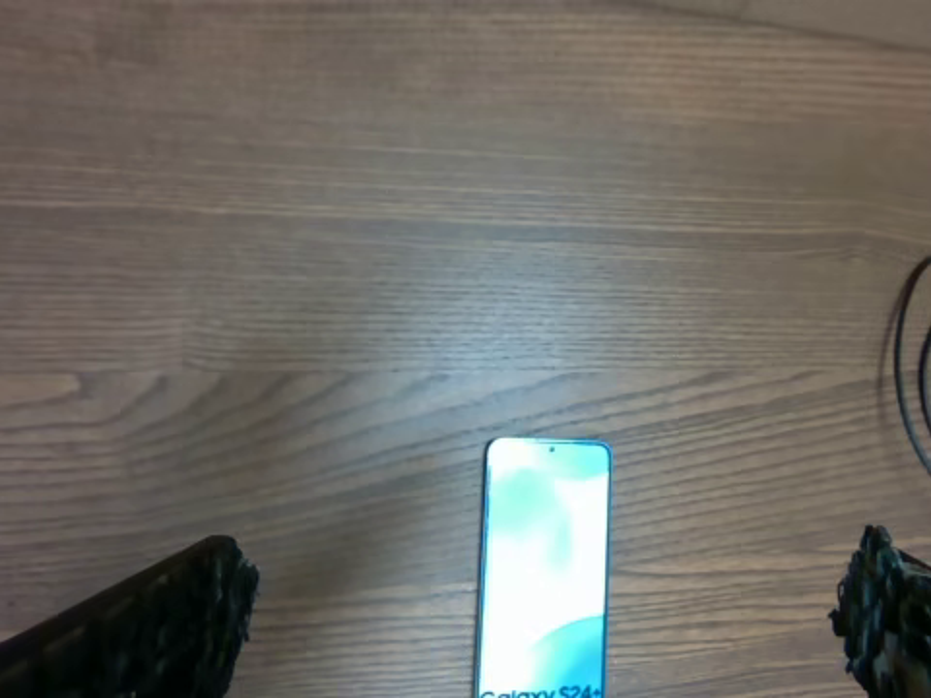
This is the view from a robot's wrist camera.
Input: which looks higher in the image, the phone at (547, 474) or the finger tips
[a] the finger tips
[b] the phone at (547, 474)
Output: b
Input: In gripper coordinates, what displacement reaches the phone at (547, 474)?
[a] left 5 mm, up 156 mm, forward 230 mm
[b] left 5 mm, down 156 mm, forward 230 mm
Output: b
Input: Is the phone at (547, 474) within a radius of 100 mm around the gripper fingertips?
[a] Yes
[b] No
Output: b
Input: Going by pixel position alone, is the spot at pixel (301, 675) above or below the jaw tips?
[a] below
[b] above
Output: a
